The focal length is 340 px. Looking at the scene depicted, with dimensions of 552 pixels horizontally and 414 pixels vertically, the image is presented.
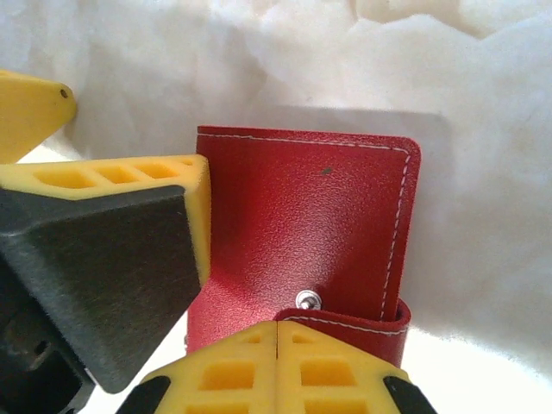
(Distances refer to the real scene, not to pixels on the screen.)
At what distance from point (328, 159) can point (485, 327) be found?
0.07 metres

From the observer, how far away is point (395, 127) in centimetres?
10.1

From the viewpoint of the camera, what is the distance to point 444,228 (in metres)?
0.10

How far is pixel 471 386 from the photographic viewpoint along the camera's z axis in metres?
0.10

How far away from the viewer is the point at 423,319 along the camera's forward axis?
4.18 inches

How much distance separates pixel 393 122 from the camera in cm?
10.1

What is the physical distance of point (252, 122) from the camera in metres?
0.12

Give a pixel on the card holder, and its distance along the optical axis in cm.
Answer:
(302,216), 10.0 cm

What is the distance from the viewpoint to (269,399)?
0.06m

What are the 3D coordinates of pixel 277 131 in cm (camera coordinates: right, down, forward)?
(0.0, -2.4, 10.2)

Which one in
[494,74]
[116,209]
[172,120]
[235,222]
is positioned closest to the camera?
[116,209]

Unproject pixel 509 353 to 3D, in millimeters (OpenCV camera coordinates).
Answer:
(67, 41, 97)

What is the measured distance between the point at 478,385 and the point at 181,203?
102 mm

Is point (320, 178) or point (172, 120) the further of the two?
point (172, 120)

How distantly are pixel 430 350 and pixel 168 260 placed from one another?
85 mm

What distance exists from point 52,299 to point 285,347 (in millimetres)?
47

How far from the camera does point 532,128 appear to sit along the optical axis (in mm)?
86

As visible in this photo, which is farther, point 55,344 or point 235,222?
point 235,222

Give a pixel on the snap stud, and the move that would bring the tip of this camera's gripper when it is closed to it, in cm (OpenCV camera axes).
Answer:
(308,298), offset (0.9, -0.9, 0.8)
